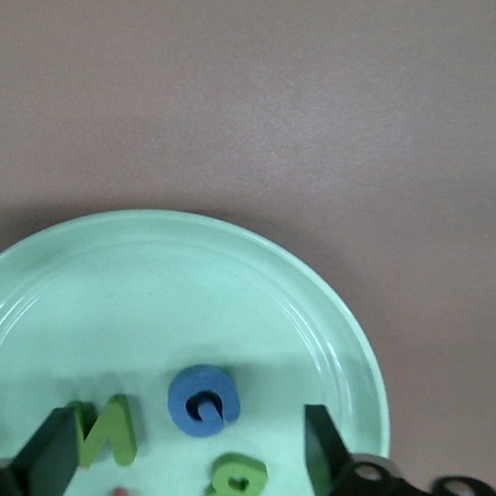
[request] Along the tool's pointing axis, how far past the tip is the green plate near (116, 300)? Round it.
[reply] about 3 cm
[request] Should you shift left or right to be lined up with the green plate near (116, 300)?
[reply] left
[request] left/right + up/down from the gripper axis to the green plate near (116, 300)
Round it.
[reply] left by 3 cm, up by 4 cm
